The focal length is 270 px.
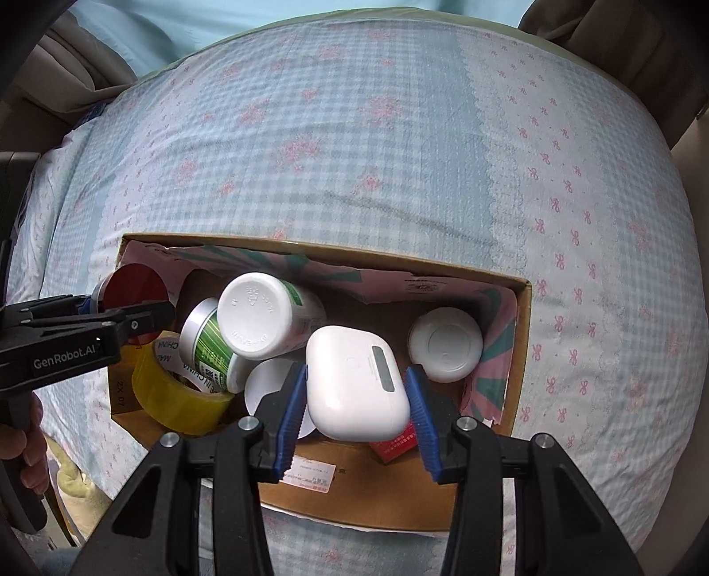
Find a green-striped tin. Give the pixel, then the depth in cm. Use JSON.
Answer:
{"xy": [208, 344], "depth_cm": 18.0}

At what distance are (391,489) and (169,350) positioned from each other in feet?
0.737

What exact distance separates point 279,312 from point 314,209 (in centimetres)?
14.4

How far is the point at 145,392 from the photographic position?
0.159 metres

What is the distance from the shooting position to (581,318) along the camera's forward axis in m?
0.201

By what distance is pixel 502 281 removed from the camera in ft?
0.436

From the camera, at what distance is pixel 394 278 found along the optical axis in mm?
157

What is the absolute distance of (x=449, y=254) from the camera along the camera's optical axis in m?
0.227

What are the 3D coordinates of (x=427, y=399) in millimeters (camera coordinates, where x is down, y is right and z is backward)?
(34, 25, -88)

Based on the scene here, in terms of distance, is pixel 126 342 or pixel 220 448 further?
pixel 126 342

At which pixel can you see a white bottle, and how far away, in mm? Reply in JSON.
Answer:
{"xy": [266, 317], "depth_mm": 139}

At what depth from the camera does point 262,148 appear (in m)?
0.263

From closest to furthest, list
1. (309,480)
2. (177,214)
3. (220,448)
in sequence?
(220,448) → (309,480) → (177,214)

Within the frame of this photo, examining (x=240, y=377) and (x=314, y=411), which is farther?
(x=240, y=377)

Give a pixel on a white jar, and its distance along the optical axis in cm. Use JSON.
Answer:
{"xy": [446, 346], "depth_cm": 18.1}

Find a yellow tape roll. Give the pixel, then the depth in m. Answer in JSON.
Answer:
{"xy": [177, 395], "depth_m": 0.165}

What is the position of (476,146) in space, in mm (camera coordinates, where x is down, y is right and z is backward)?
(-163, 127, -228)

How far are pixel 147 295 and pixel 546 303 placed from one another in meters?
0.322

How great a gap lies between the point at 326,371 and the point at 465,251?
17.8 cm

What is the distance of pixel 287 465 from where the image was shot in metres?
0.069

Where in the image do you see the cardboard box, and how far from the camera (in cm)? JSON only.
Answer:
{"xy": [520, 353], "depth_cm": 12.6}

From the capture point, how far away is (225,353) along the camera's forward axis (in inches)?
7.05

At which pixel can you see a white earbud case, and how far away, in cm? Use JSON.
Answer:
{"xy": [355, 383], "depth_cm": 10.3}
